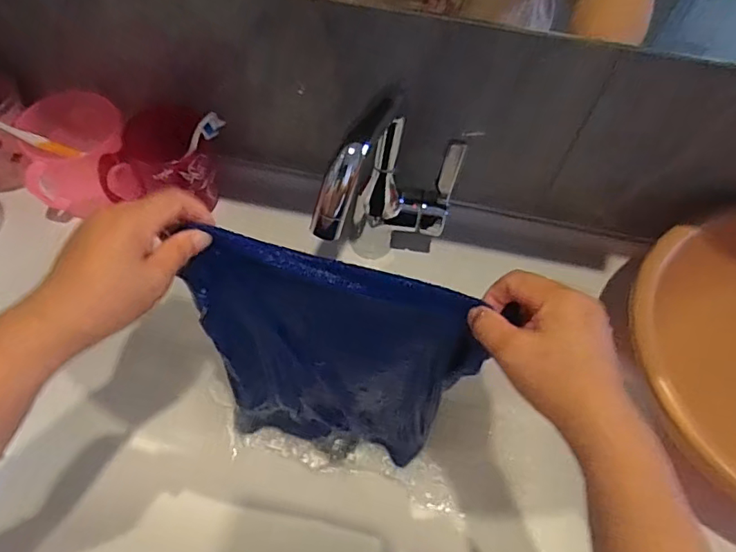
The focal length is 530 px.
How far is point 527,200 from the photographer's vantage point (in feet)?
1.952

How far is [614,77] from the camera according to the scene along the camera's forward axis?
474 mm

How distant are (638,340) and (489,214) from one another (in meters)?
0.217

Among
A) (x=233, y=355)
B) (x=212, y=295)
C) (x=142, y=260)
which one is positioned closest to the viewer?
(x=142, y=260)

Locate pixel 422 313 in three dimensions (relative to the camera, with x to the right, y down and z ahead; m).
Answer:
(0.040, 0.028, 0.398)

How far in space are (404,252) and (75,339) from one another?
36.5 cm

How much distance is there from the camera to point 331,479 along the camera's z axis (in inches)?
23.88

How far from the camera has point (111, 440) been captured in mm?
557

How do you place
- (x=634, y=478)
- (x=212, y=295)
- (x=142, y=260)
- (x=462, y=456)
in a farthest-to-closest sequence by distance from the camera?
1. (x=462, y=456)
2. (x=212, y=295)
3. (x=142, y=260)
4. (x=634, y=478)

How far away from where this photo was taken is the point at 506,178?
0.571 m

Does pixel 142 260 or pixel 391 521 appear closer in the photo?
pixel 142 260

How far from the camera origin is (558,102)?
0.501m

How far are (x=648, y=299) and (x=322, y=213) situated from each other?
1.007 ft

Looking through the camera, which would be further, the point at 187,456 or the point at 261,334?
the point at 187,456

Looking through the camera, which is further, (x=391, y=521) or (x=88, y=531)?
(x=391, y=521)

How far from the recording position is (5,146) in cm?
54.7

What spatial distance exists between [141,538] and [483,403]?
1.323ft

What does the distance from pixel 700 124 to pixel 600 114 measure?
8.7cm

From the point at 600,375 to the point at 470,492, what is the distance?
415 mm

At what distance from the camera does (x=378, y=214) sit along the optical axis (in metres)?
0.538

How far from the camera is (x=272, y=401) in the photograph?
1.741 ft

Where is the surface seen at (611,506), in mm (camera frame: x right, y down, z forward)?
(128, 122, 288)

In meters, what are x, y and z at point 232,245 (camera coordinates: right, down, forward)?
(-0.096, -0.021, 0.370)
